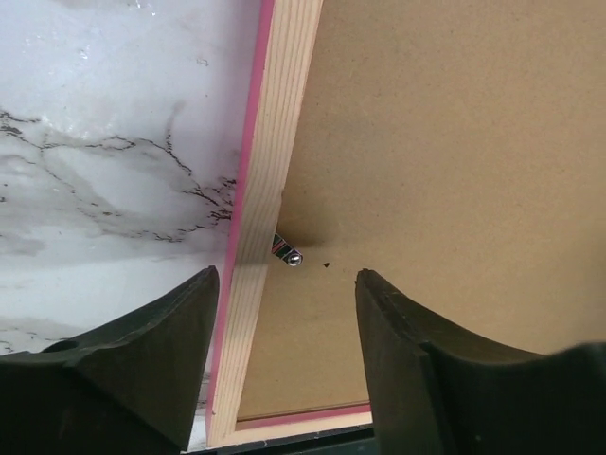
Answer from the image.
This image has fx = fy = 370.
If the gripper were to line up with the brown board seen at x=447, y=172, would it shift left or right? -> right
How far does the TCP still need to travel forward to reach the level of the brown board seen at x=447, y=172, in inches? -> 2.1
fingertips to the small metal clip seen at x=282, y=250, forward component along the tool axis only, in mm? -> 23
